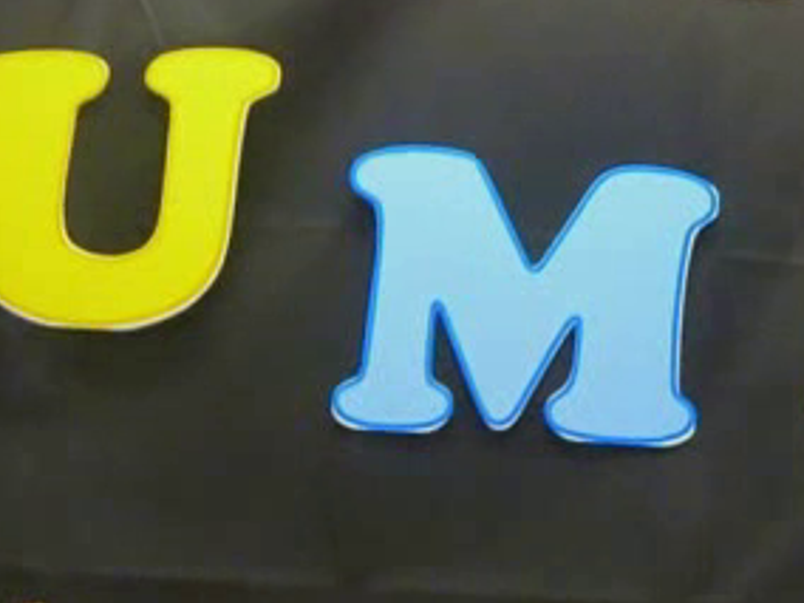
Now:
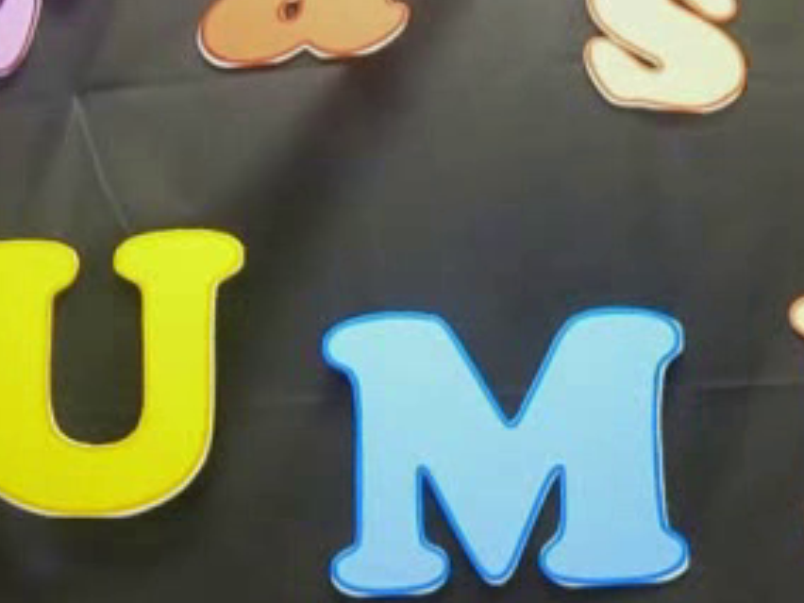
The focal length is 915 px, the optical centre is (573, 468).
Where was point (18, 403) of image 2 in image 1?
[29, 210]
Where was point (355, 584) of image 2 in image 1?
[354, 416]
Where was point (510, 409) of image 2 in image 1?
[535, 254]
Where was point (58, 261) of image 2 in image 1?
[87, 73]
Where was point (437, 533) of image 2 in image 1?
[444, 372]
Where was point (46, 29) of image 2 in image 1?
out of view
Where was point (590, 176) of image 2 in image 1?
[645, 38]
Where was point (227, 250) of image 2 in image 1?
[264, 71]
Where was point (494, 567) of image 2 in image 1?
[497, 412]
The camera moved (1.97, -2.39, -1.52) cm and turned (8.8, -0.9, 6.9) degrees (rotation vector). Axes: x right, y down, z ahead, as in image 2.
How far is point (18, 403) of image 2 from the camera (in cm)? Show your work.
In image 1: (29, 210)
Lens distortion: too large to triangulate
Estimated depth ≈ 80.5 cm
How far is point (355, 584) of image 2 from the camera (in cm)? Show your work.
In image 1: (354, 416)
Lens distortion: too large to triangulate
Estimated depth ≈ 84.9 cm
